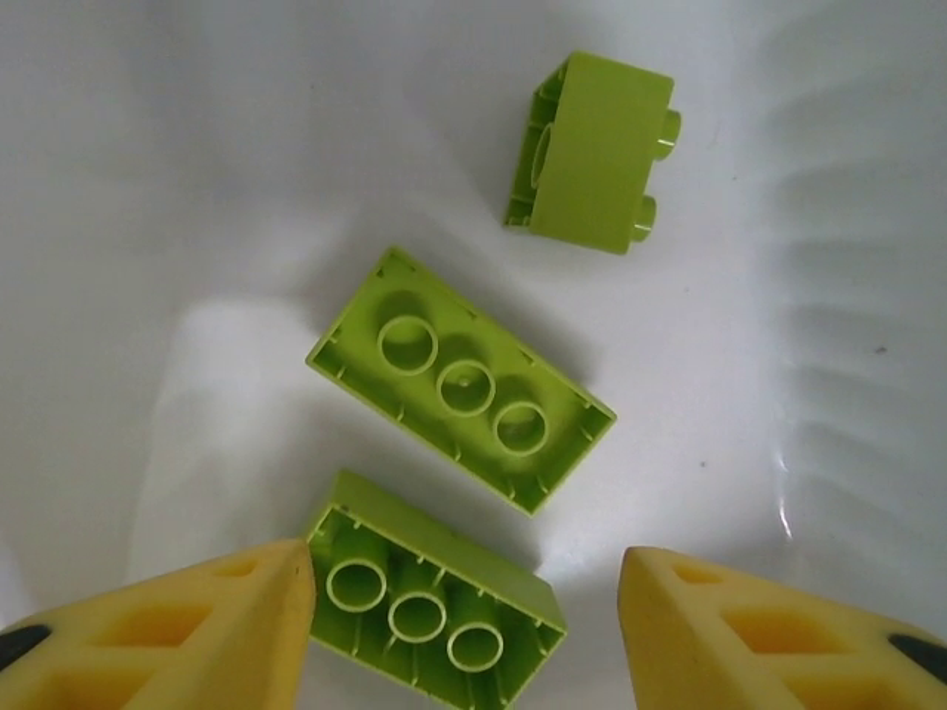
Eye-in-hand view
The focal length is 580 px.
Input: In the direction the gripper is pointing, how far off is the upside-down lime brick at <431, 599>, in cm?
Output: 2.3 cm
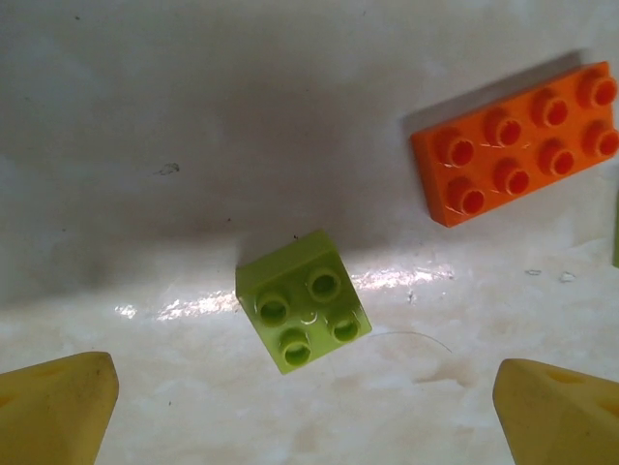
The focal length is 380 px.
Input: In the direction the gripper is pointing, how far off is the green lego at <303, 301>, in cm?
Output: 2.2 cm
